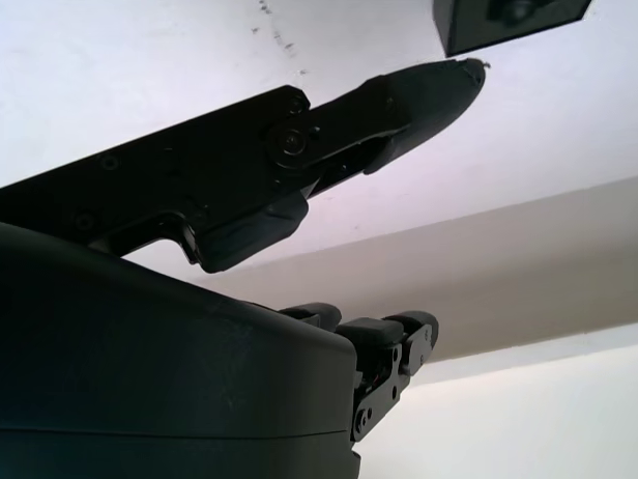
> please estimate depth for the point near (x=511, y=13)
24.2cm.
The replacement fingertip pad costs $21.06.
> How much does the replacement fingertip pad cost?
The replacement fingertip pad costs $21.06.
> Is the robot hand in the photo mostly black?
Yes, mostly black.
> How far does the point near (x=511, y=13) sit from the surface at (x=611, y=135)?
43.9cm.
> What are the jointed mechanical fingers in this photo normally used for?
They are normally used for gripping and holding objects.
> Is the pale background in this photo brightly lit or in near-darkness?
The pale background is brightly lit.
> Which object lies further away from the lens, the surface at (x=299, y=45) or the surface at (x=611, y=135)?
The surface at (x=611, y=135).
